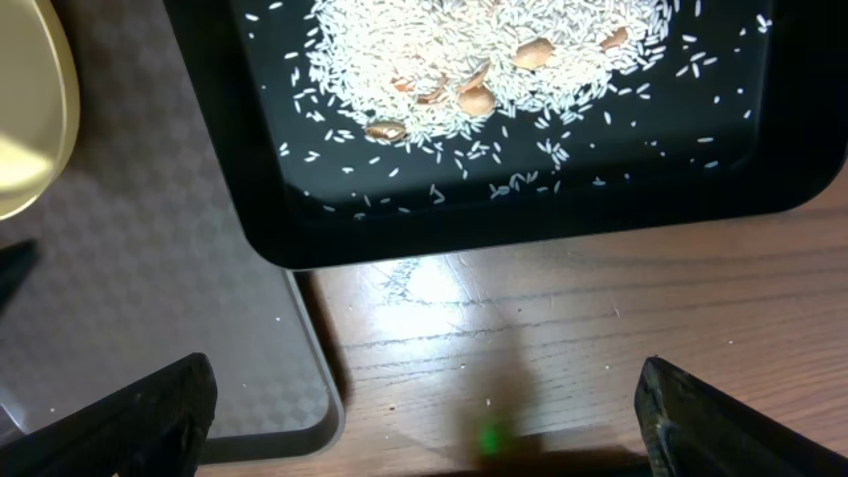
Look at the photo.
Query: How far must the arm move sideways so the gripper is aligned with the black tray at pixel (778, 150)? Measure in centimetres.
Result: right 17.1
Query: How far forward, along the gripper's axis, is the black tray from the tips of the jaws? Measure in centimetres. Number only.
Result: 13.2
Query: In the image seen by the wrist camera, must the arm shift upward or downward to aim at the black tray?
Result: up
